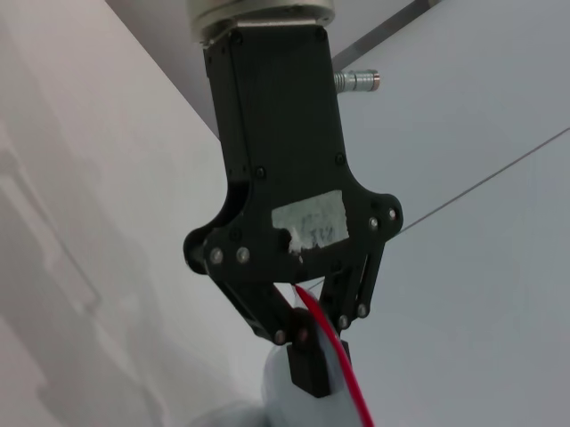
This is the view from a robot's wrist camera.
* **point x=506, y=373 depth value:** 57 cm
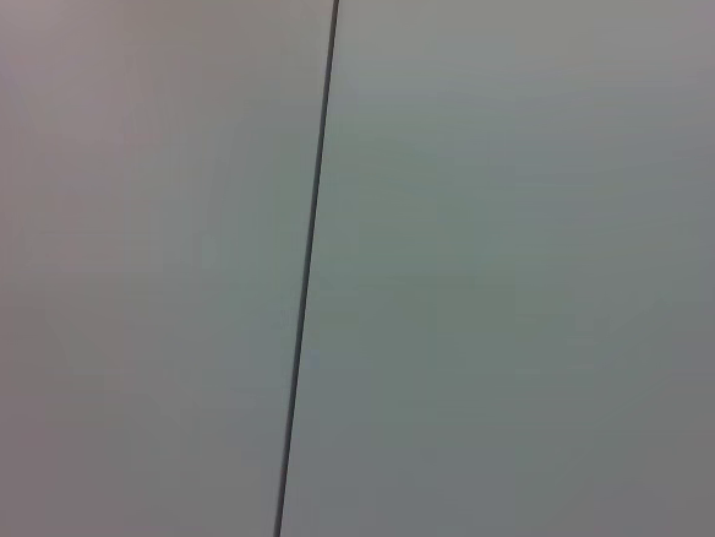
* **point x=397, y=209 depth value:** 45 cm
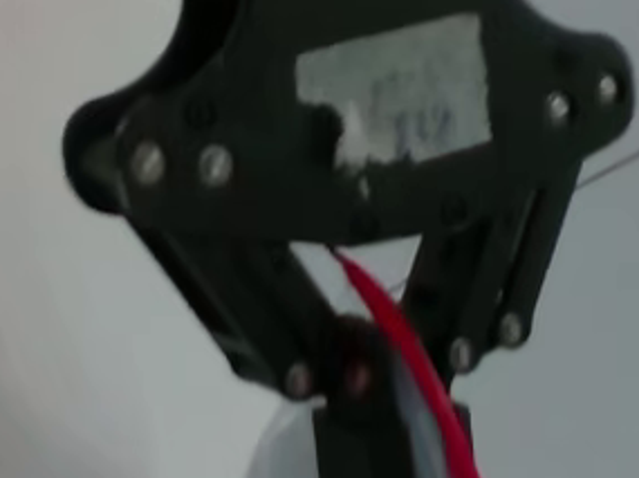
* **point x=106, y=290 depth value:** 39 cm
